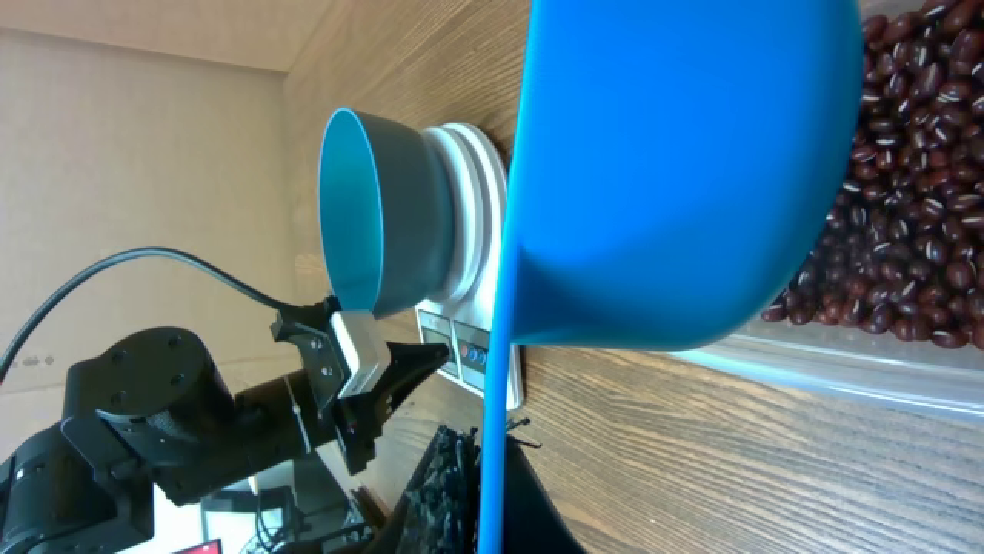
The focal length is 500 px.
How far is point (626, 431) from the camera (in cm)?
29.2
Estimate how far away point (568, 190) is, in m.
0.092
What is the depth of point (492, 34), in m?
0.382
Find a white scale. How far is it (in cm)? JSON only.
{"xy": [455, 310], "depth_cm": 41.6}
